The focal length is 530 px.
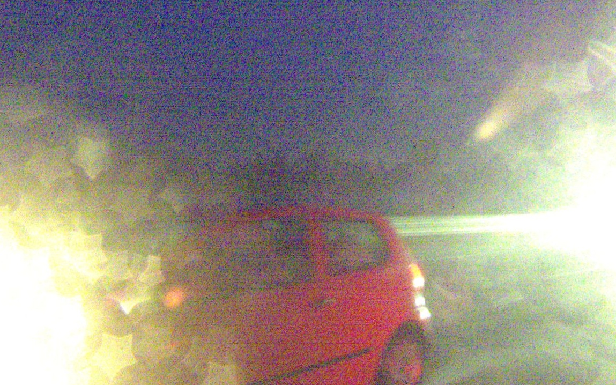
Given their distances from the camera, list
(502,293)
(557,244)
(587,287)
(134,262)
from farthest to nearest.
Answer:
(557,244), (587,287), (502,293), (134,262)

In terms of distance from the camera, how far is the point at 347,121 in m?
2.30

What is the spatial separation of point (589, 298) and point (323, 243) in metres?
6.67

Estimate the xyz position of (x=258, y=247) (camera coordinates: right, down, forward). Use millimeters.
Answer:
(-307, 322, 3233)

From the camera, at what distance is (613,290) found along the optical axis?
942cm

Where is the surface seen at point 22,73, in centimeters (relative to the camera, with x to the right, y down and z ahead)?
(-369, -148, 679)

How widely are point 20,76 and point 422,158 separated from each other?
6791mm

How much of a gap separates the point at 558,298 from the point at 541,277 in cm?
276

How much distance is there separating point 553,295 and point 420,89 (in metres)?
7.56

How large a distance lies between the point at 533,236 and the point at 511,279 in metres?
16.0

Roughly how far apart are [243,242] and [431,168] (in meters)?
2.37

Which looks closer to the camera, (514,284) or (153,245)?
(153,245)

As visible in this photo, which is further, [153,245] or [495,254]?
[495,254]

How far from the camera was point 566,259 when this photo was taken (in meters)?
14.8

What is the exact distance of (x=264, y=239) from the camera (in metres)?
3.32

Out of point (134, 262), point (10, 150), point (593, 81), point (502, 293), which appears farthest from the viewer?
point (502, 293)

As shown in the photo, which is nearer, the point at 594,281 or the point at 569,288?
the point at 569,288

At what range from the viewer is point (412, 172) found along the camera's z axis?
4.33 ft

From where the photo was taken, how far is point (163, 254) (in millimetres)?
4115

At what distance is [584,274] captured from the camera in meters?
11.6

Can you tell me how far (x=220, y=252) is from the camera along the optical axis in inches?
141

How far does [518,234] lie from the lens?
2523cm

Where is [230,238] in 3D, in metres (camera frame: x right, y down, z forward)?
(-0.51, 0.29, 3.47)
